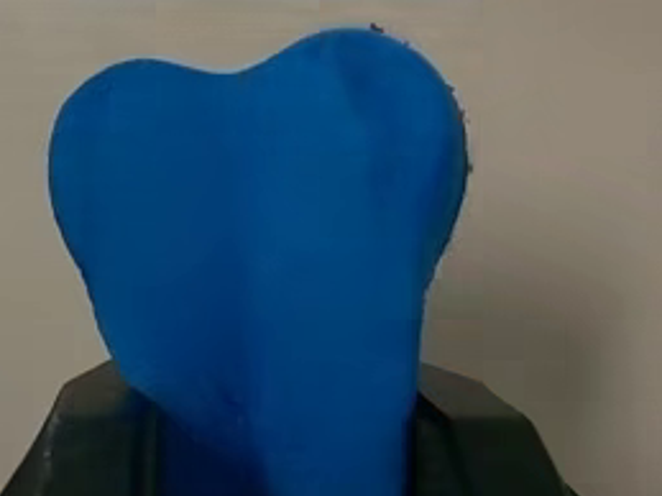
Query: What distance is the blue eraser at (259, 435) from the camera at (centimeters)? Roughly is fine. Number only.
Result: 7
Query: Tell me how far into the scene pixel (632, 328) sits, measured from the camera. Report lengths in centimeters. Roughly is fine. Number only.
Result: 13
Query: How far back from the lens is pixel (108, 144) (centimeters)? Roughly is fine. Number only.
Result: 8
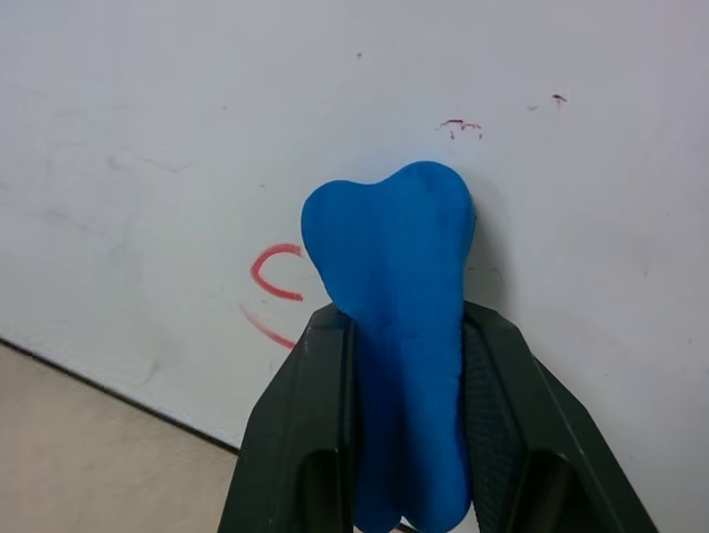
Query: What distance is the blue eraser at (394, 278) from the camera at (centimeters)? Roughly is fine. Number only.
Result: 9
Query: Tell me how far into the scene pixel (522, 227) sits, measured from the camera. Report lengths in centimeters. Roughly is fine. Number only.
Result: 10
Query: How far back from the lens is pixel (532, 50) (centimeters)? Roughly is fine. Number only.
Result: 8
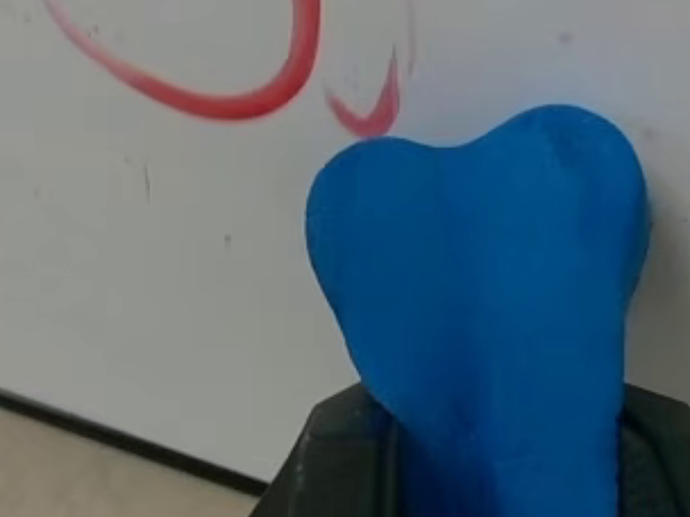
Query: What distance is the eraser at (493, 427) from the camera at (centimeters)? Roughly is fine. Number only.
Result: 8
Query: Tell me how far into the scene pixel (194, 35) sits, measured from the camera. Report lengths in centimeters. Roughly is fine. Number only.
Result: 11
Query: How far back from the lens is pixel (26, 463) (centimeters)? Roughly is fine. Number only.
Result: 16
